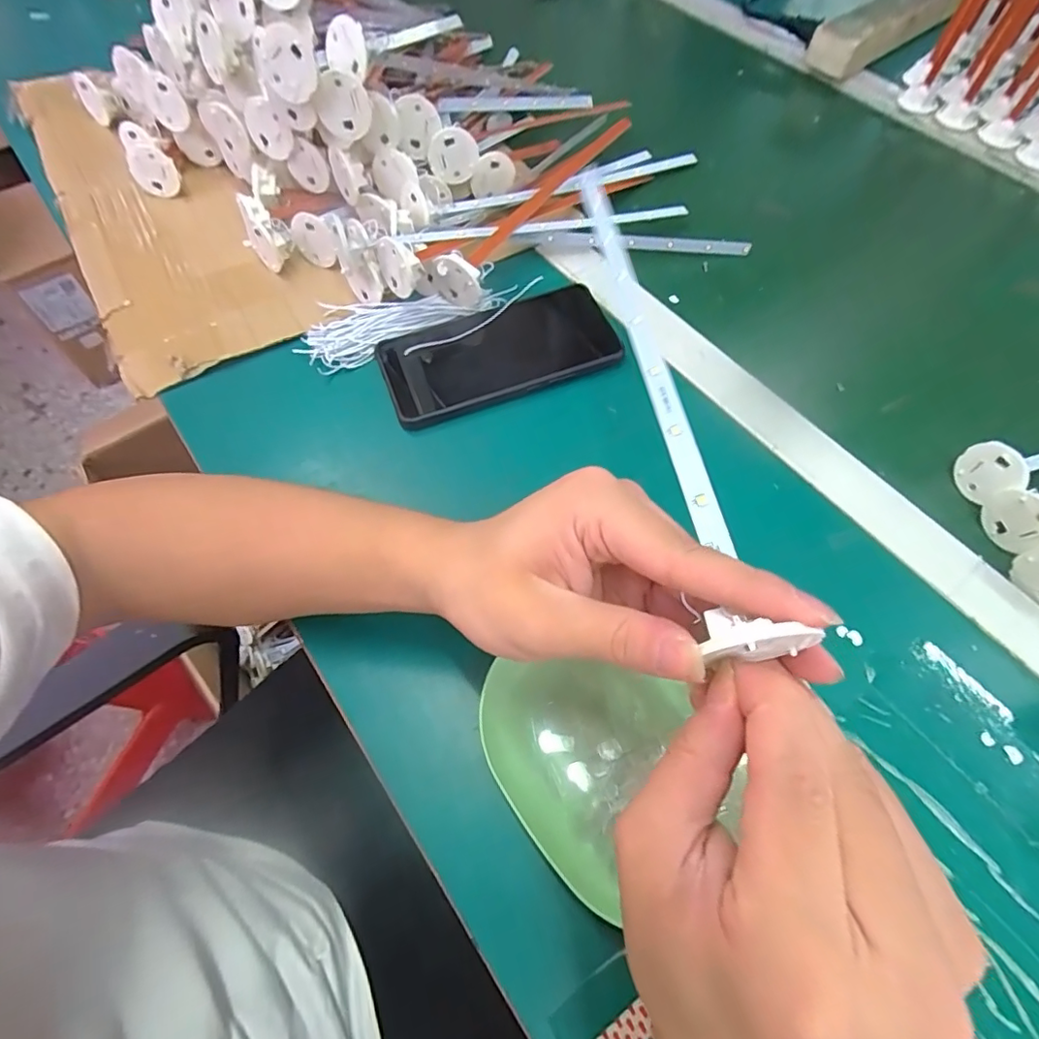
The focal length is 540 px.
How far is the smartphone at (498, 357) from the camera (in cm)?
37.7
